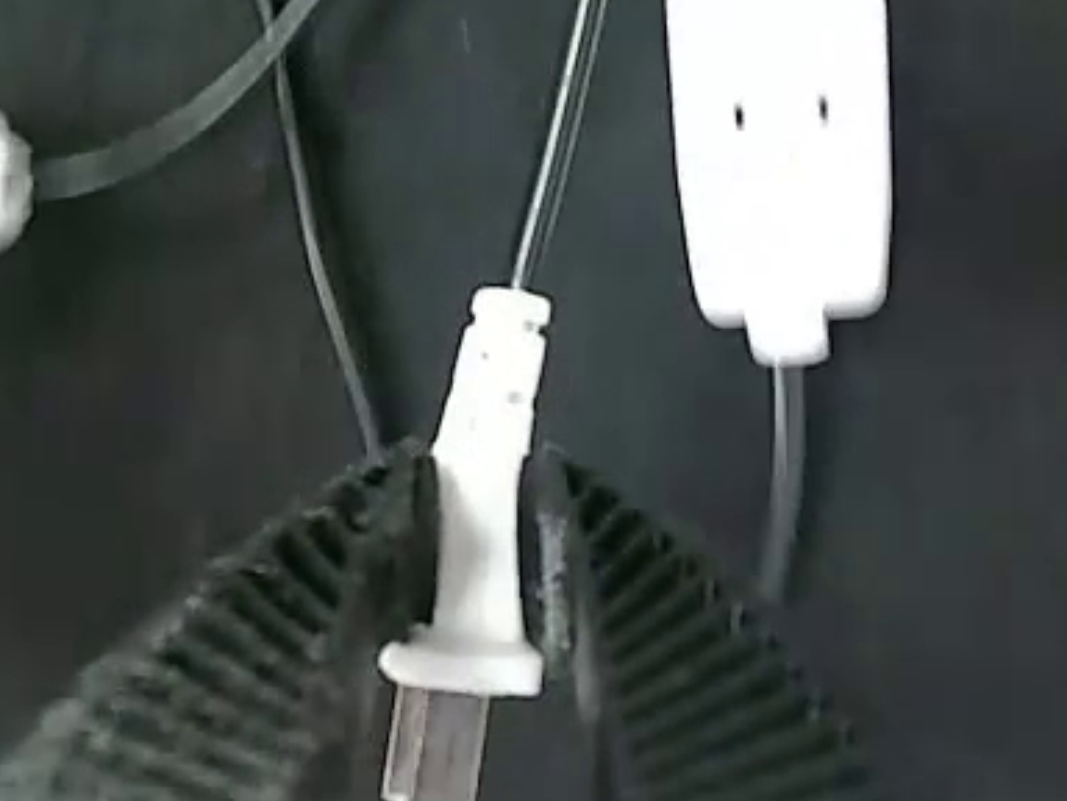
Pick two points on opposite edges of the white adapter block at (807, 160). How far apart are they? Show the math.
Real size ≈ 3.0 cm
Opposite edges: (680, 170), (891, 154)
Size in the image = √((891 − 680)² + (170 − 154)²) = 212 px
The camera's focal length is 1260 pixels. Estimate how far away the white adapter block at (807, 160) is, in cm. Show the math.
Depth = focal length × real size / size in the image = 1260 × 3.0 / 212 = 17.8 cm
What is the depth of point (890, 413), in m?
0.210
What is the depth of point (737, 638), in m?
0.101
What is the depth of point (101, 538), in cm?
22.6
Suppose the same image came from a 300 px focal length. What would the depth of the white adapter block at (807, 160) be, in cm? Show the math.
Depth = focal length × real size / size in the image = 300 × 3.0 / 212 = 4.2 cm
